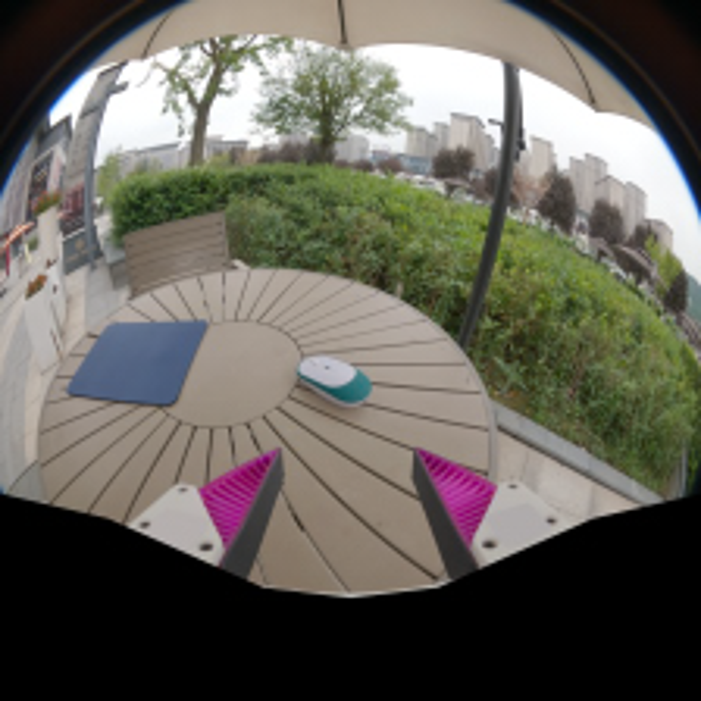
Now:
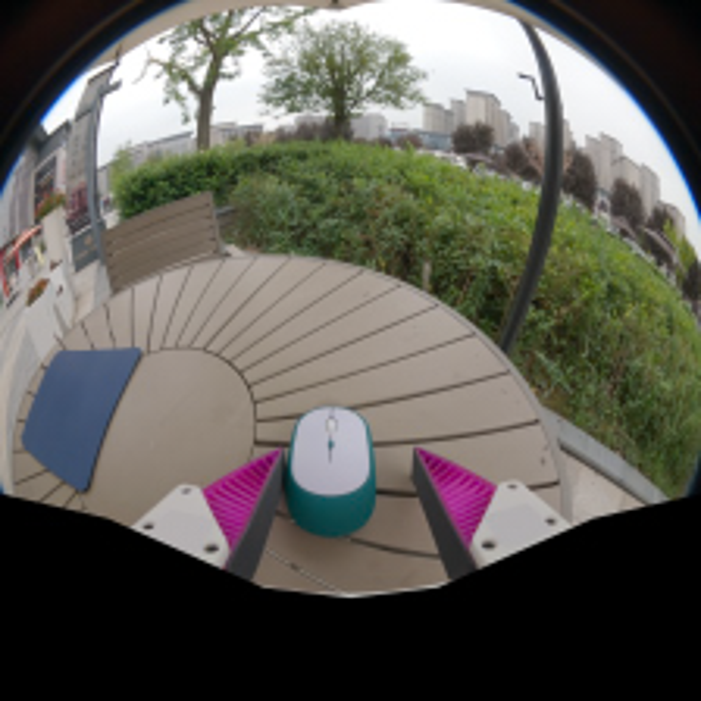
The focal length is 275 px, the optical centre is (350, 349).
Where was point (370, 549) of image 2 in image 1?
[375, 407]
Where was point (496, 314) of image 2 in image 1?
[459, 328]
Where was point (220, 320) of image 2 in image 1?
[265, 306]
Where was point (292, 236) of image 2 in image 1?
[279, 255]
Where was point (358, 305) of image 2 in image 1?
[354, 302]
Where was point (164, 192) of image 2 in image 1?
[159, 204]
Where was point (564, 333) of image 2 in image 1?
[522, 342]
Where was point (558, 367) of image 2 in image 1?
[516, 372]
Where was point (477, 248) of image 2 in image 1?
[442, 271]
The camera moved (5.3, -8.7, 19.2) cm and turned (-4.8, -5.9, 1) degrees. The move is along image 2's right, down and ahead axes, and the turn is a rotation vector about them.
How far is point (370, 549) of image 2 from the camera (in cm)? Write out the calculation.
Match in image 1: (375, 407)
Lens distortion: too large to triangulate
Estimated depth ≈ 14.3 cm
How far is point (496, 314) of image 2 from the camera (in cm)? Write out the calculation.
Match in image 1: (459, 328)
Lens distortion: too large to triangulate
Estimated depth ≈ 133.0 cm
